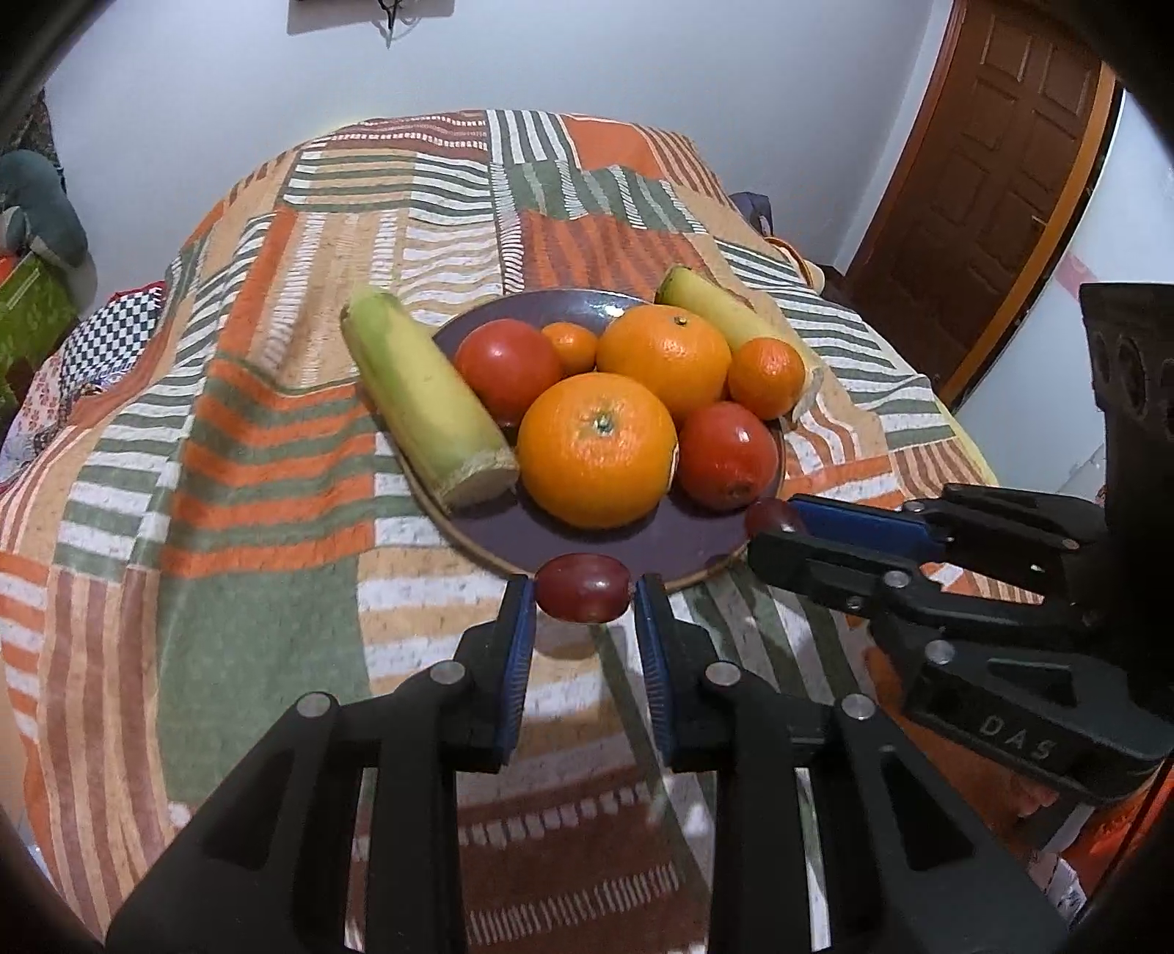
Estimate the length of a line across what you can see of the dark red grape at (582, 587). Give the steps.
Physical span ≈ 2.0 cm
Endpoints: (582, 552), (582, 624)
Span in the image = 624 - 552 = 72 px
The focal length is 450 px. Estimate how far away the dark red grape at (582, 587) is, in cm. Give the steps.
Distance from the camera = focal length · physical span / span in the image = 450 · 2.0 / 72 = 12.5 cm
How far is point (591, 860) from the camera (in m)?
0.107
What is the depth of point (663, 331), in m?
0.197
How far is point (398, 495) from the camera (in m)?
0.177
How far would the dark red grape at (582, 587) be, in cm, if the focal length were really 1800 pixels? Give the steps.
Distance from the camera = focal length · physical span / span in the image = 1800 · 2.0 / 72 = 50.0 cm
